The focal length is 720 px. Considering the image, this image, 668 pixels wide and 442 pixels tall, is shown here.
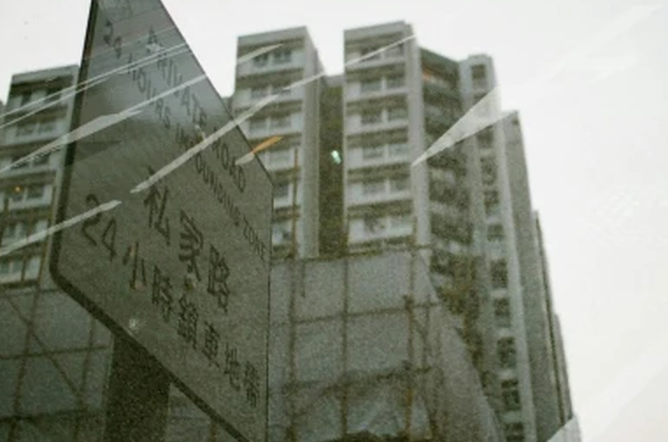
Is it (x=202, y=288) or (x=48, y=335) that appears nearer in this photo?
(x=202, y=288)

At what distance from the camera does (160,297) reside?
5.81 ft

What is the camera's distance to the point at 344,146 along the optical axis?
41.1 m

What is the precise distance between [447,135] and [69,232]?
142 ft

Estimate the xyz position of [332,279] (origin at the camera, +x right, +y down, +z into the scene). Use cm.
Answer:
(2, 71, 917)

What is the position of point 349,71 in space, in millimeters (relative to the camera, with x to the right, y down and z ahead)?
(1008, -8705, 41975)

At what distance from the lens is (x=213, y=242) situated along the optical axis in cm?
214

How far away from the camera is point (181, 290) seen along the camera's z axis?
6.21 ft

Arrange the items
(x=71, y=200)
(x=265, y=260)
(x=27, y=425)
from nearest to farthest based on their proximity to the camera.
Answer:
1. (x=71, y=200)
2. (x=265, y=260)
3. (x=27, y=425)

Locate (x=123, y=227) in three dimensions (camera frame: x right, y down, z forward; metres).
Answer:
(-0.42, 0.01, 1.63)

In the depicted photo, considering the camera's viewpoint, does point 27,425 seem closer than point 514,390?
Yes

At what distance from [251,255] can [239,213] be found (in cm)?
14

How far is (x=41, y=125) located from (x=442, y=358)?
1594 inches

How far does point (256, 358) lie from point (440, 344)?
21.7 ft

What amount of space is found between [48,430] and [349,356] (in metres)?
3.14

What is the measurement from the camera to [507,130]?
4477 cm

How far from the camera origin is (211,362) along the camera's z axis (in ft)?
6.69

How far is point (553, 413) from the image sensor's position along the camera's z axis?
38272 millimetres

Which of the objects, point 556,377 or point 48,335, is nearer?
point 48,335

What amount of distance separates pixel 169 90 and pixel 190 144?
16cm

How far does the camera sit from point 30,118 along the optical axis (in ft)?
150

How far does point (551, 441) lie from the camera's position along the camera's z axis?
37573 mm

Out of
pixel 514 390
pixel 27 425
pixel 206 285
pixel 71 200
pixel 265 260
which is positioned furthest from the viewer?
pixel 514 390
